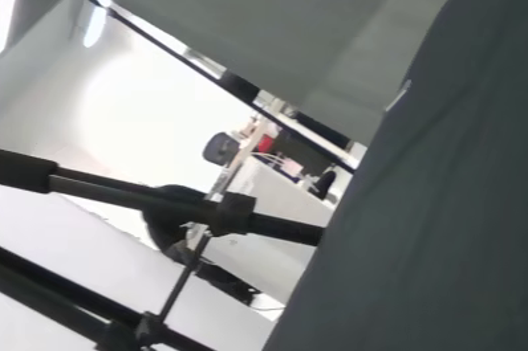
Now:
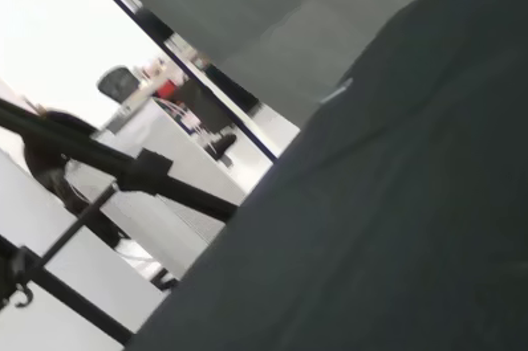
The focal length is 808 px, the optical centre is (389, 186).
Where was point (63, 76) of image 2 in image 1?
[168, 152]
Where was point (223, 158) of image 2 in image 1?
[328, 196]
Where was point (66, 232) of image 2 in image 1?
[177, 284]
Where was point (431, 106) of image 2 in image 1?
[483, 79]
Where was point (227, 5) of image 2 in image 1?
[295, 47]
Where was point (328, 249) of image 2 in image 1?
[405, 243]
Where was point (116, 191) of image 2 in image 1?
[210, 237]
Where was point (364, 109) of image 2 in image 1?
[424, 102]
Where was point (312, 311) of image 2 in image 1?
[397, 306]
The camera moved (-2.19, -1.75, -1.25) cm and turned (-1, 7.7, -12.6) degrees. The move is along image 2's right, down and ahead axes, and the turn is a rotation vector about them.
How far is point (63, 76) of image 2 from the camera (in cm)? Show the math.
In image 1: (168, 152)
Lens distortion: small
Without the rotation = (168, 152) rotated by (1, -7.7, 12.6) degrees = (62, 74)
Parallax in y = 74 - 76 = -2 px, too small to triangulate
Depth ≈ 732.8 cm
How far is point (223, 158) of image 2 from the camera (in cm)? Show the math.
In image 1: (328, 196)
Lens distortion: small
Without the rotation = (328, 196) rotated by (1, -7.7, 12.6) degrees = (219, 156)
Parallax in x = 219 - 223 = -4 px, too small to triangulate
Depth ≈ 357.0 cm
